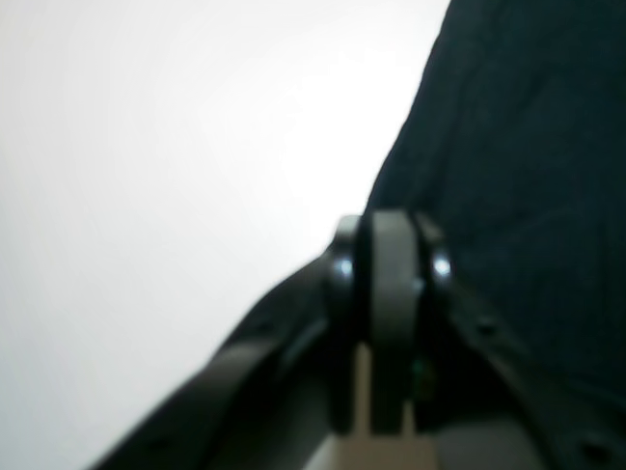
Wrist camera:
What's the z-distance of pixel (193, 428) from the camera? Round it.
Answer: About 0.06 meters from the camera.
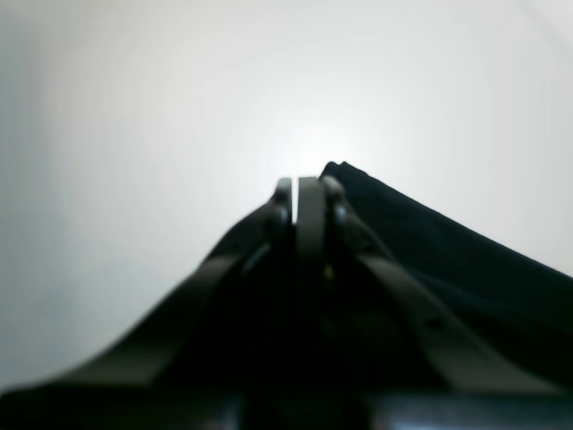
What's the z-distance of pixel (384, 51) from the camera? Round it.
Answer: About 0.25 meters from the camera.
